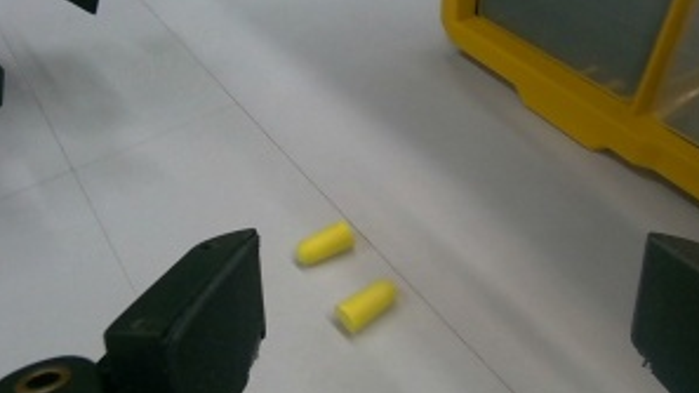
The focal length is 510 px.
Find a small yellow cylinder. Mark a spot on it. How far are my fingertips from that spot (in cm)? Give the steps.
Where the fingertips would meet: pixel (441, 276), depth ≈ 11.2 cm
Small yellow cylinder: pixel (373, 300), depth ≈ 19.3 cm
Ahead = object depth - fingertip depth = 19.3 - 11.2 = 8.1 cm
Right of the fingertips ≈ -1.9 cm
Down from the fingertips ≈ 1.5 cm
Straight-line distance = sqrt(ahead^2 + right^2 + down^2) = sqrt(8.1^2 + (-1.9)^2 + 1.5^2) = 8.5 cm
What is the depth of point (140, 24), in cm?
35.2
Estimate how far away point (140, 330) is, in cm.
6.5
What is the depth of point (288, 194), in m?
0.24
